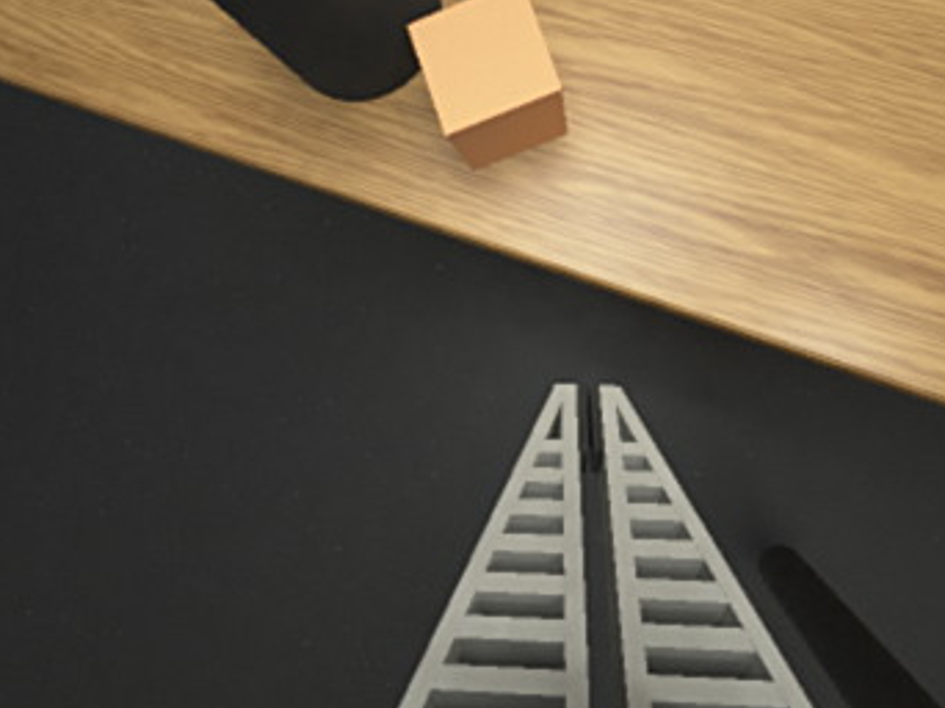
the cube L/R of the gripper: left
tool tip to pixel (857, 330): 17.2 cm
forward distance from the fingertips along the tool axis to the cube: 14.1 cm
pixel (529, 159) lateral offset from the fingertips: left by 1.8 cm
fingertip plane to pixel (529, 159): 16.2 cm
